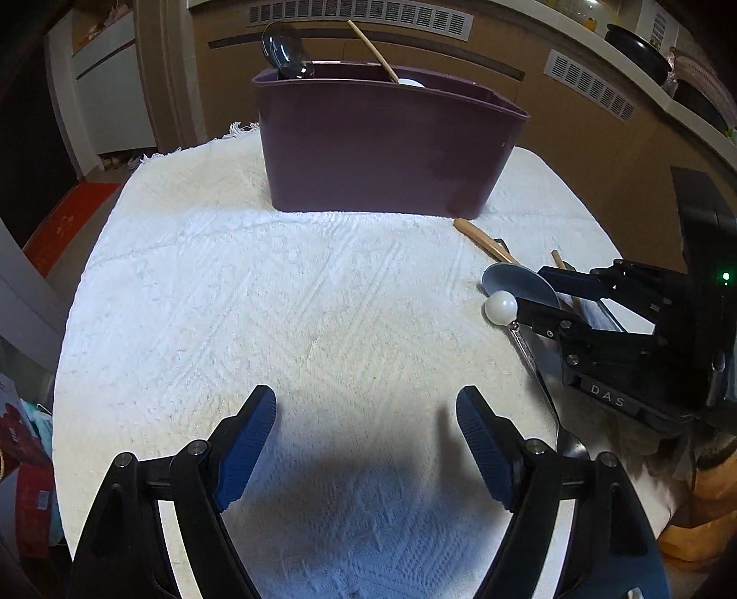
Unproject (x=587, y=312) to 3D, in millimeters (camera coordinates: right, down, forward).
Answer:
(193, -1, 194)

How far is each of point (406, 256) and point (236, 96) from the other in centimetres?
89.3

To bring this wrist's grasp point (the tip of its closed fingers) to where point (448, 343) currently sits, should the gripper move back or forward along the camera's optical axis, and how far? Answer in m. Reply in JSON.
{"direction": "forward", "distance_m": 0.032}

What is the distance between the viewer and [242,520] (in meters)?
0.100

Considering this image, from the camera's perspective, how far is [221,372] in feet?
0.450

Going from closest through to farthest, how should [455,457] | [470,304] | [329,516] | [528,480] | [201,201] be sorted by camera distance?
[528,480], [329,516], [455,457], [470,304], [201,201]

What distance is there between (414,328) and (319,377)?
0.062 meters

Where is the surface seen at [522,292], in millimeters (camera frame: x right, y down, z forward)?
(108, -14, 176)

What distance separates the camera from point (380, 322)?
165 millimetres

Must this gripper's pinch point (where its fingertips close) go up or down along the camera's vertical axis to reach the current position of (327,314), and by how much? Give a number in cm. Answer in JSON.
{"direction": "up", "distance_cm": 3.4}

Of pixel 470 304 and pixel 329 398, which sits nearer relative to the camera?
pixel 329 398

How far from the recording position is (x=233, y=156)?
0.243 meters

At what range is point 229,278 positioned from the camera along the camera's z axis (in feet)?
0.553

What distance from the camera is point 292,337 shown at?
0.154 m

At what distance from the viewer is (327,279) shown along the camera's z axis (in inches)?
6.93

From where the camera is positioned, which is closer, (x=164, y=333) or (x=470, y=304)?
(x=164, y=333)

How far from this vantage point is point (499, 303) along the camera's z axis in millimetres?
166

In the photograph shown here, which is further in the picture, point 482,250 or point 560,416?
point 482,250

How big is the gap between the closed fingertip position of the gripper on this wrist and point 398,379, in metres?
0.025

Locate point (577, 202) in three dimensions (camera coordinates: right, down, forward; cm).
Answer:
(29.8, -15.7, 29.8)

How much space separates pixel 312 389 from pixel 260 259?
0.310ft

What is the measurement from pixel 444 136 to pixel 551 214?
0.619 ft

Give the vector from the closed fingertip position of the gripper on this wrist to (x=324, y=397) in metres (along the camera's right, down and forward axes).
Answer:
(-0.021, 0.008, 0.009)

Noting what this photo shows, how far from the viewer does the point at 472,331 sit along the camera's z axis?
0.170 m

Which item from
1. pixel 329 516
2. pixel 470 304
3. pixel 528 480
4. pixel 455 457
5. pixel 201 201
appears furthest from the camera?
pixel 201 201

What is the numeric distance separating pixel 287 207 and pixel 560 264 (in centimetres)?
24.1

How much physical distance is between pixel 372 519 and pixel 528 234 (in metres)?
0.259
